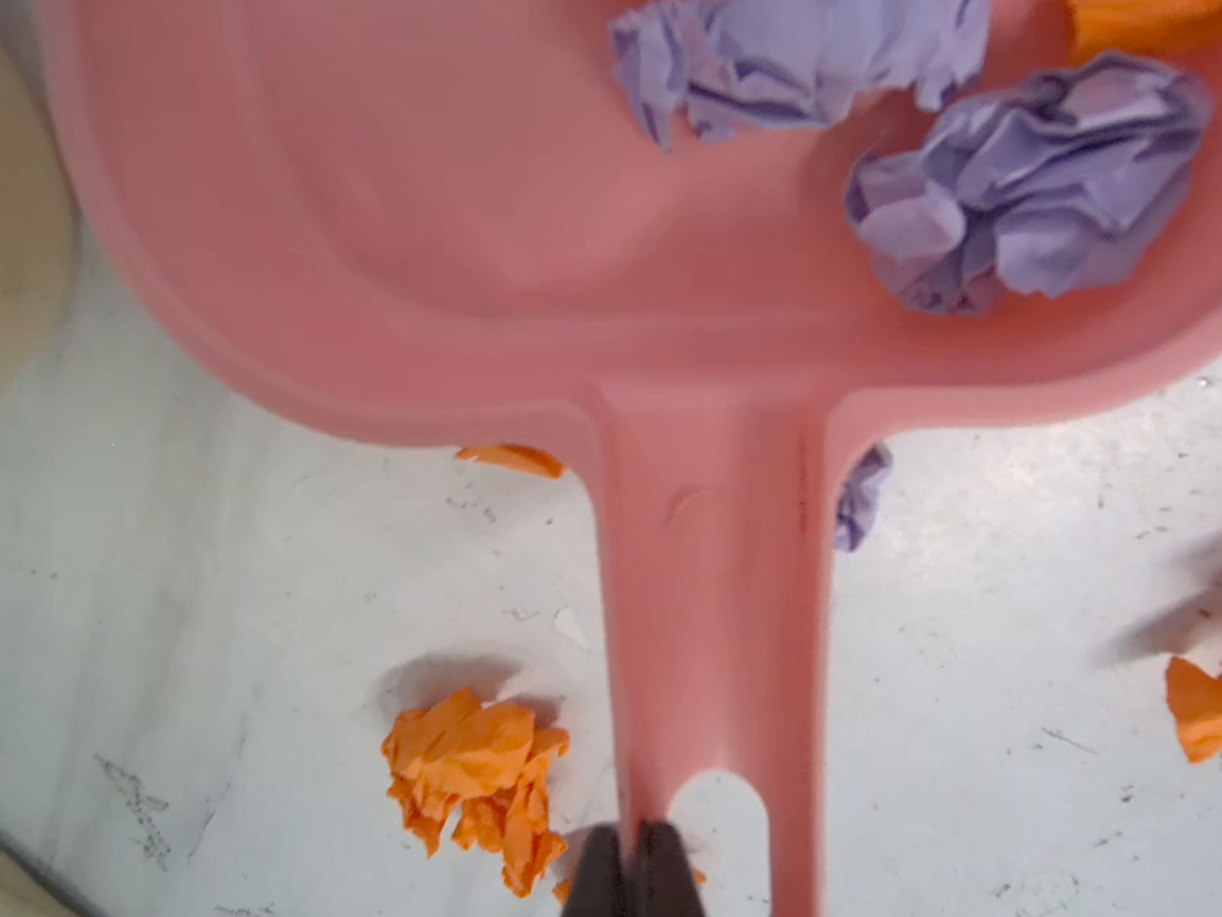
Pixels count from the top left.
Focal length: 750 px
The lilac scrap at 1036,195 less wide than 0.06 metres? Answer: yes
depth from camera for the pink dustpan
(Unit: metres) Number only. Answer: 0.118
What's the distance between the lilac scrap at 1036,195 and the pink dustpan at 335,65? (Unit: metres) Number only. Answer: 0.103
